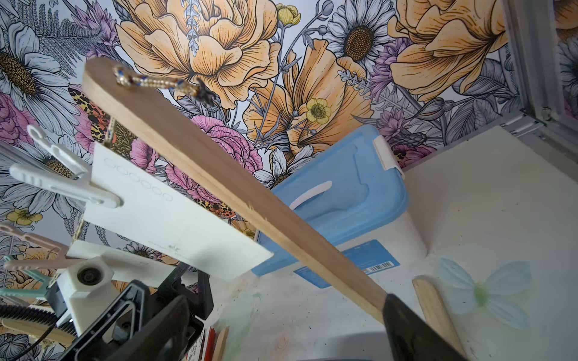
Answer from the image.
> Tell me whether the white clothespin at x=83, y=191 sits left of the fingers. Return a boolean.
True
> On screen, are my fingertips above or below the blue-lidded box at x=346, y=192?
The fingertips appear below the blue-lidded box at x=346, y=192 in the shot.
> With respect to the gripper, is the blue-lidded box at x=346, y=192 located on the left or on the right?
Right, that's it.
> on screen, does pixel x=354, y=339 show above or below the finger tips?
In the frame, pixel x=354, y=339 is below the finger tips.
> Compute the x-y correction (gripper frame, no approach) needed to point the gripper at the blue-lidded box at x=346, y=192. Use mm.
It's 106 mm right and 75 mm down.
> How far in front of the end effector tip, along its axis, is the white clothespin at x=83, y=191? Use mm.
The white clothespin at x=83, y=191 is 80 mm ahead.
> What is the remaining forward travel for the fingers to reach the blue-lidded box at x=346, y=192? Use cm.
I'd say 25.1 cm.
